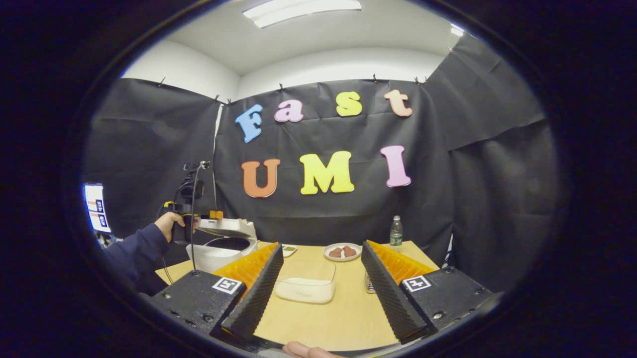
Of the spot at <356, 97> and the spot at <214, 251>, the camera is farther from the spot at <356, 97>.
The z-distance from the camera to the spot at <366, 89> is 1045 millimetres.
As far as I can tell, the spot at <299, 213> is 1047 millimetres from the camera.
The camera sees the spot at <283, 84> at a depth of 1133 millimetres.
The spot at <341, 203> appears at a camera distance of 1013 millimetres.
As far as I can tell, the spot at <193, 152> is 913 millimetres from the camera.
As the crow flies, the spot at <193, 152> to the spot at <366, 89> is 1463 millimetres.
